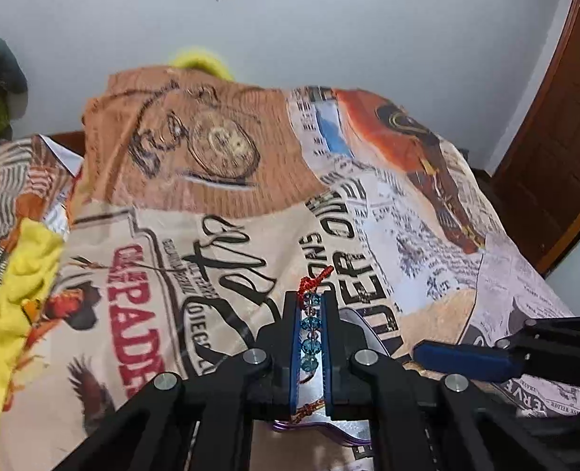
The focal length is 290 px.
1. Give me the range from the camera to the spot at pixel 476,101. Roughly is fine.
Its depth is about 54 in.
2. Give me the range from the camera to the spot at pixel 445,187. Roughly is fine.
Its depth is about 20 in.
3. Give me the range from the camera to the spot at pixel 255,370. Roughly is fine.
Its depth is about 3 in.
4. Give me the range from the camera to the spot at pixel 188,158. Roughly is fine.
Its depth is about 15 in.
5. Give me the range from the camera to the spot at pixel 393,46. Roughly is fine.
Its depth is about 43 in.
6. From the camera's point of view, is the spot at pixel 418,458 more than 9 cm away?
no
